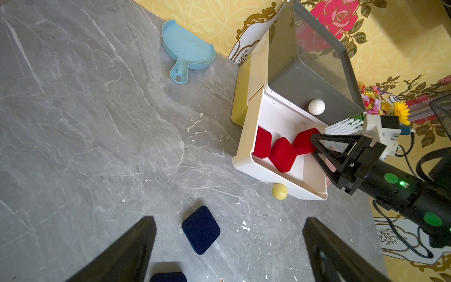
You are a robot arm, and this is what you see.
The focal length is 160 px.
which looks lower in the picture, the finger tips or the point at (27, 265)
The point at (27, 265).
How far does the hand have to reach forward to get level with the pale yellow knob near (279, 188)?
6 inches.
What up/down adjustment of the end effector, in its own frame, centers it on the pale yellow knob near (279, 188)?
5 inches down.
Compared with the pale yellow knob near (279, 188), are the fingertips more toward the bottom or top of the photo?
Bottom.
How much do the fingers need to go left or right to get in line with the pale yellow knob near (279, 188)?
4 inches right.
